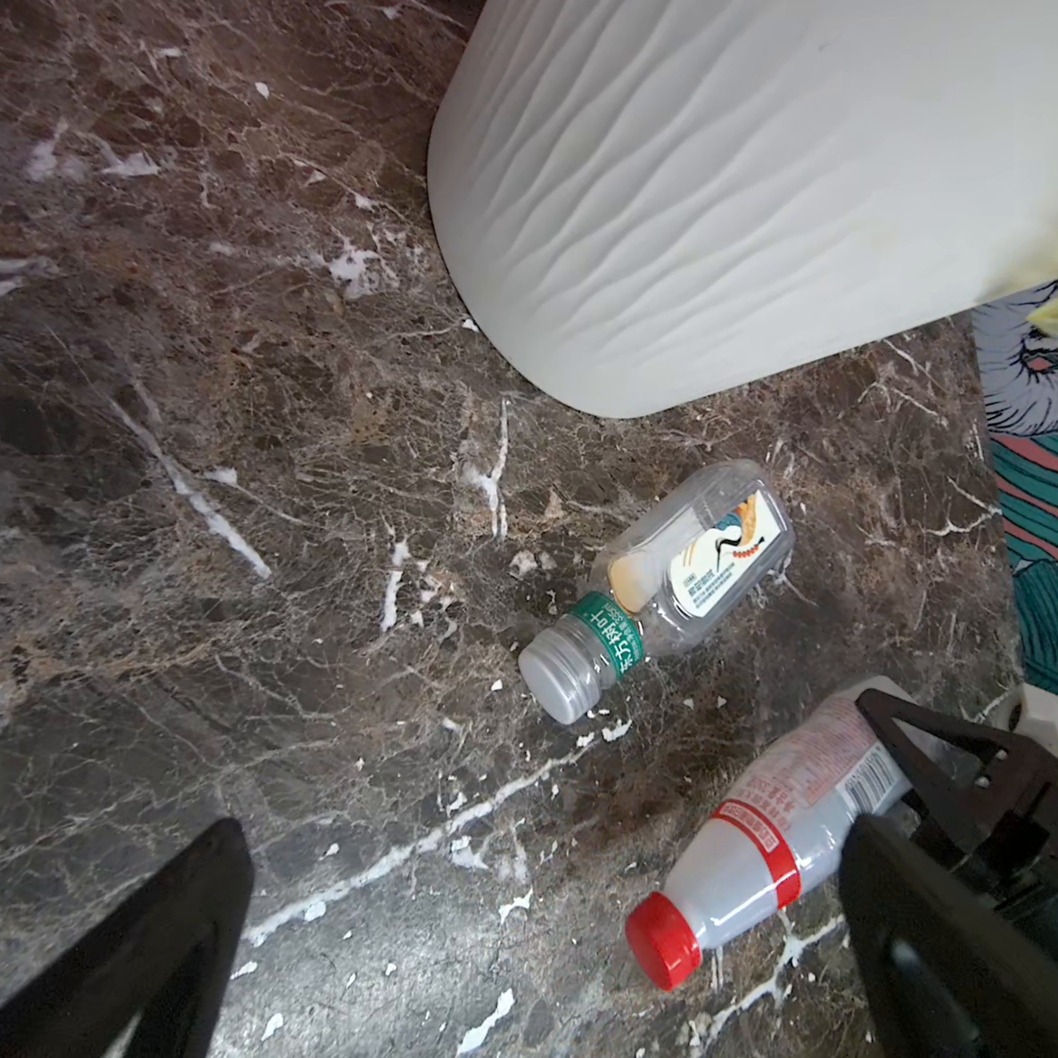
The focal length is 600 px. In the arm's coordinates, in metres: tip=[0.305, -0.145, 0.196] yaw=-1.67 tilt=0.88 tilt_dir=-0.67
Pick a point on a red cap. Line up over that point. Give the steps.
Red cap: at (666, 943)
Going straight down, the gripper lands at: (283, 737)
Offset right in the picture ≈ 0.144 m
Offset up in the picture ≈ -0.080 m
Picture right, in the arm's axes = (cos(yaw), sin(yaw)) = (cos(-1.67), sin(-1.67)) = (-0.099, -0.995)
Picture up, in the arm's axes = (-sin(yaw), cos(yaw)) = (0.995, -0.099)
Move = offset right × picture right + offset up × picture up = 0.144 × (-0.099, -0.995) + (-0.080) × (0.995, -0.099) = (-0.094, -0.135) m
New position = tip + move = (0.305, -0.145) + (-0.094, -0.135) = (0.211, -0.280) m
Length of the move = √((-0.094)² + (-0.135)²) = 0.165 m
Lined up before the move (within 0.02 m)? 0.165 ≥ 0.02, so no
